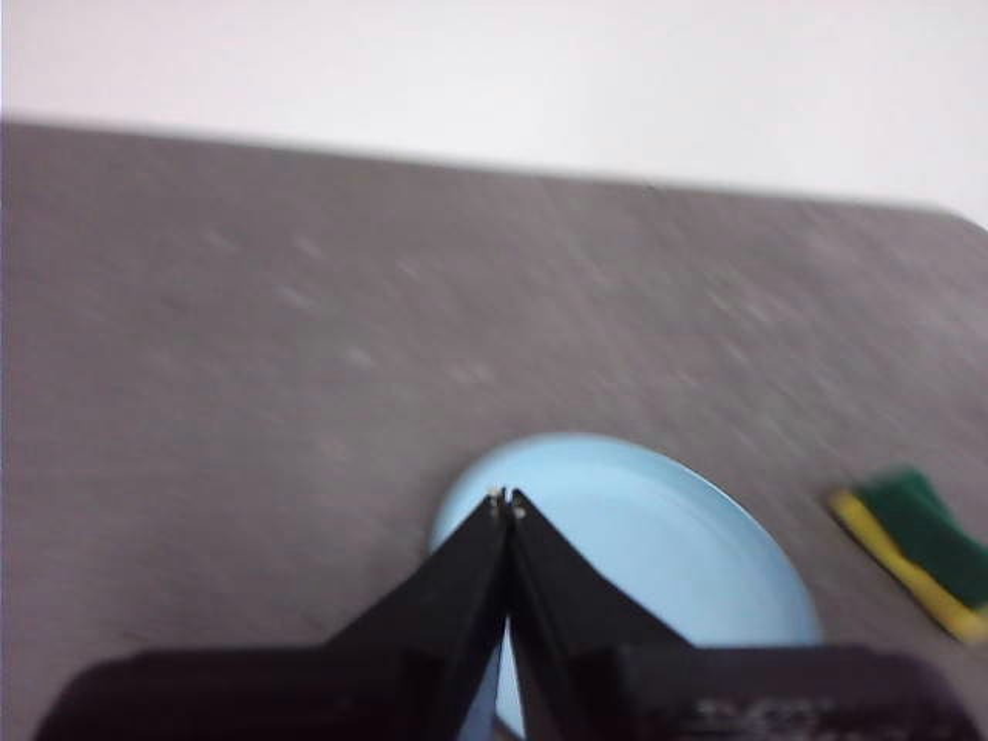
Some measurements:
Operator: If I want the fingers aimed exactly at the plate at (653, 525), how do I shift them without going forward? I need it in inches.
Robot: 3.5 in right, then 6.4 in down
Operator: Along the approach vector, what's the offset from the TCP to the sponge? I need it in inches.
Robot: 10.8 in
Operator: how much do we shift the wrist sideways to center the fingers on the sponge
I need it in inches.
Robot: 9.7 in right
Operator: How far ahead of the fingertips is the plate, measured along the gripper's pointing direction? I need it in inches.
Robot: 9.7 in
